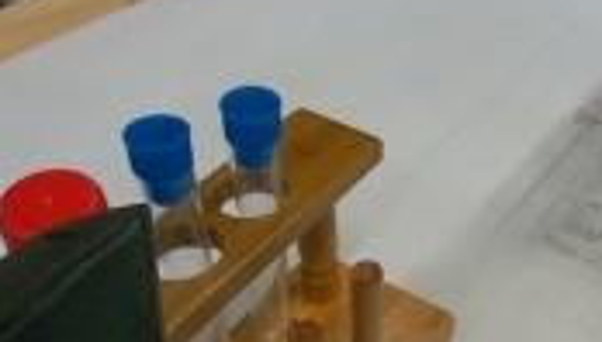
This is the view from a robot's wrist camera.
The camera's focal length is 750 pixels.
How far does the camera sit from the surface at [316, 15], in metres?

0.508 metres.

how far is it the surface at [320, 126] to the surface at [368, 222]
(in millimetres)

97 millimetres.

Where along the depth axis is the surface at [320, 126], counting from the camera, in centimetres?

26.2 centimetres.

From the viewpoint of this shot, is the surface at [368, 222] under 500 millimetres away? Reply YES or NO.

YES.

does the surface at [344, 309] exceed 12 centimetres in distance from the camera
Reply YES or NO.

YES.

